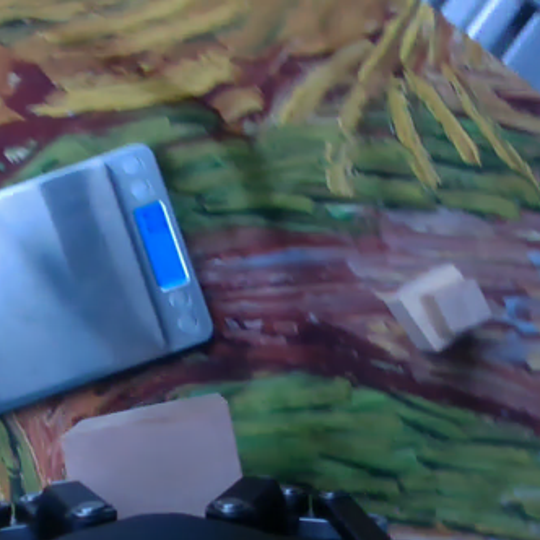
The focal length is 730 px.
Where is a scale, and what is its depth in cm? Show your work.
Pixel: (59, 269)
Endpoints: (27, 180), (95, 379)
Size in the image = sqrt((95 - 27)^2 + (379 - 180)^2) = 210 px
Physical size: about 10.4 cm
Distance from the camera = focal length * physical size / size in the image = 730 * 10.4 / 210 = 36.2 cm
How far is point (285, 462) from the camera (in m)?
0.362
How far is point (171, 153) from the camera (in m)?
0.376
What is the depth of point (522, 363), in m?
0.362
